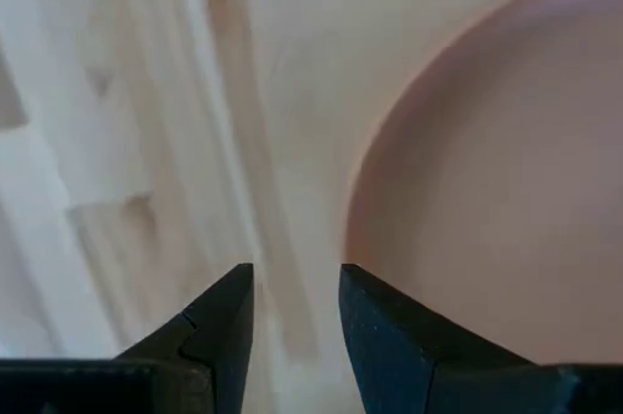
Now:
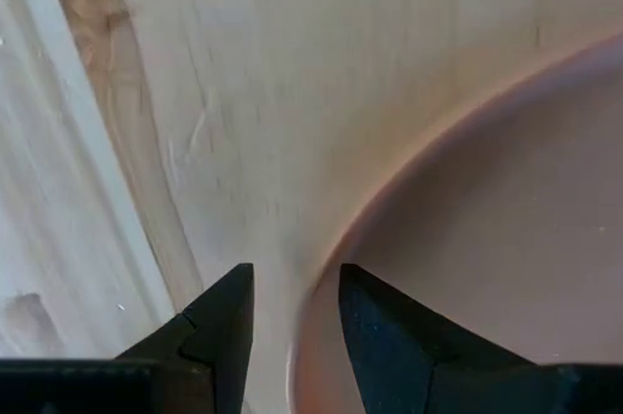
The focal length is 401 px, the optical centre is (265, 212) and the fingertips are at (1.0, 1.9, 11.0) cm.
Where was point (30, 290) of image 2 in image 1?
[144, 193]
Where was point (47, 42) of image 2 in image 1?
[187, 8]
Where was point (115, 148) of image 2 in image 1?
[221, 83]
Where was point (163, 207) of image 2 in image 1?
[252, 128]
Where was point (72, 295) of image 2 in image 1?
[175, 198]
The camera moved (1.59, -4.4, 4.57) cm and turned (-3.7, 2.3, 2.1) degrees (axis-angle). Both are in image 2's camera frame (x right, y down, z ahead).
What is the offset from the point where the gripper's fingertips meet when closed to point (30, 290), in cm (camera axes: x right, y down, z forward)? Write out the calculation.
In image 1: (144, 193)
Lens distortion: small
Without the rotation = (144, 193) rotated by (3.7, -2.3, -2.1) degrees = (124, 171)
Shift in y = 171 - 290 = -119 px
Pixels from centre = 171 - 212 = -41 px
Depth = (focal length * move down - pixels from centre * move ahead) / shift = (401 * (-4.4) - (-41) * 4.57) / (-119) = (-1764.4 - (-187.37)) / (-119) = -1577.03 / (-119) = 13.3 cm
Right of the camera = (x - centre x) * depth / focal length = (30 - 265) * 13.3 / 401 = -7.8 cm
Down from the camera = (y - centre y) * depth / focal length = (290 - 212) * 13.3 / 401 = 2.6 cm
From the fingertips = (right, down, depth) - fingertips = (-7.8, 2.6, 13.3) - (1.0, 1.9, 11.0) = (-8.8, 0.7, 2.3) cm
Would the fingertips close on that exact spot? no
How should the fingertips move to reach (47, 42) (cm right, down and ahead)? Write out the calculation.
In image 1: (187, 8)
Lens distortion: small
Without the rotation = (187, 8) rotated by (3.7, -2.3, -2.1) degrees = (159, -24)
Shift in x = 159 - 47 = 112 px
Pixels from centre = 159 - 265 = -106 px
Depth = (focal length * move right - pixels from centre * move ahead) / shift = (401 * 1.59 - (-106) * 4.57) / 112 = (637.59 - (-484.42)) / 112 = 1122.01 / 112 = 10.0 cm
Right of the camera = (x - centre x) * depth / focal length = (47 - 265) * 10.0 / 401 = -5.4 cm
Down from the camera = (y - centre y) * depth / focal length = (42 - 212) * 10.0 / 401 = -4.2 cm
From the fingertips = (right, down, depth) - fingertips = (-5.4, -4.2, 10.0) - (1.0, 1.9, 11.0) = (-6.4, -6.1, -1.0) cm
Would the fingertips close on that exact spot? no
